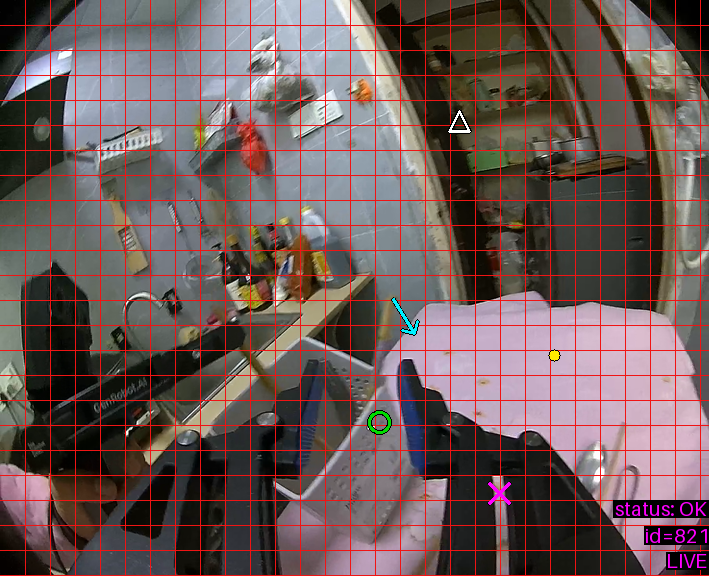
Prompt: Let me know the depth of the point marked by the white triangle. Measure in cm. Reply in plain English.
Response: Looking through the camera, the point marked by the white triangle is about 150.4 cm away.

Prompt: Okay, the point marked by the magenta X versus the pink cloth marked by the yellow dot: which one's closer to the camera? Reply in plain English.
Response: Between the point marked by the magenta X and the pink cloth marked by the yellow dot, the one more in the foreground is the point marked by the magenta X.

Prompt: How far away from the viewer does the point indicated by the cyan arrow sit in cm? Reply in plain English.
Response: From the lens, the point indicated by the cyan arrow is about 43.3 cm away.

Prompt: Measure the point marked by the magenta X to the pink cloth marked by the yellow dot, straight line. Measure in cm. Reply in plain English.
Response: The point marked by the magenta X and the pink cloth marked by the yellow dot are 19.8 cm apart.

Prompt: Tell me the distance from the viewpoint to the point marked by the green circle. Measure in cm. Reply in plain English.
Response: In camera coordinates, the point marked by the green circle has a depth of 18.7 cm.

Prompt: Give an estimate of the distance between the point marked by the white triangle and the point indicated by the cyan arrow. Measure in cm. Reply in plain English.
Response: The real-world distance between the point marked by the white triangle and the point indicated by the cyan arrow is approximately 179.2 cm.

